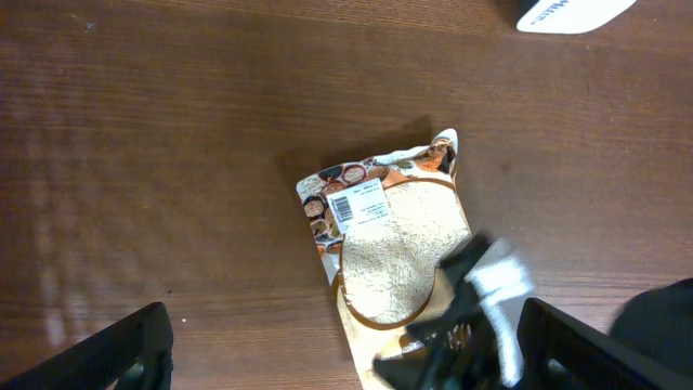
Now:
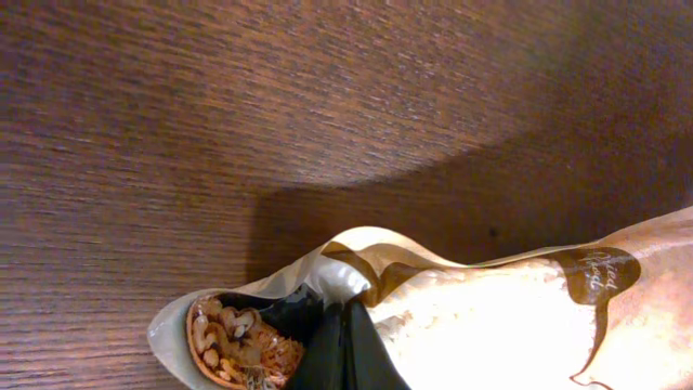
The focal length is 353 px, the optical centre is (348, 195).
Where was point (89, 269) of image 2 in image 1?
[280, 249]
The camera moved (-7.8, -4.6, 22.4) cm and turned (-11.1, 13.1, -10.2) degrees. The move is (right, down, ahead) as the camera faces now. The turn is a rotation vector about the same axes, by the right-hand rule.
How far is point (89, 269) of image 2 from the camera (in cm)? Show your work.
Match in image 1: (280, 249)
Lens distortion: small
With the camera's turn undone = (280, 249) rotated by (11.1, -13.1, 10.2) degrees = (189, 160)
Shift in y = 160 − 269 = -109 px
Pixels from centre = 160 − 195 = -35 px
Depth = (focal length × move down − pixels from centre × move ahead) / shift = (353 × (-4.6) − (-35) × 22.4) / (-109) = (-1623.8 − (-784)) / (-109) = -839.8 / (-109) = 7.7 cm
